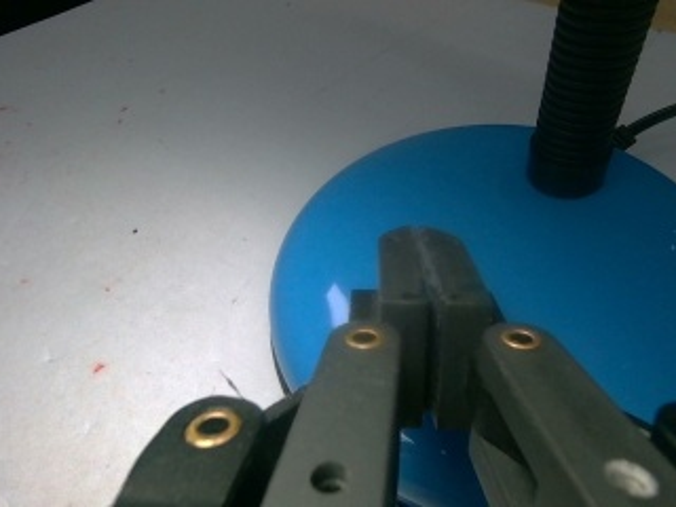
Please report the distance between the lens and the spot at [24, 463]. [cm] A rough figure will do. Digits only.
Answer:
14
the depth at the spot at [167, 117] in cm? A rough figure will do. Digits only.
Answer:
26
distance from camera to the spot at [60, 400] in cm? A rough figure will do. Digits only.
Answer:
15
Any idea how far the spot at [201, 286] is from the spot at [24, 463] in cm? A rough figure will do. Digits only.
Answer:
7
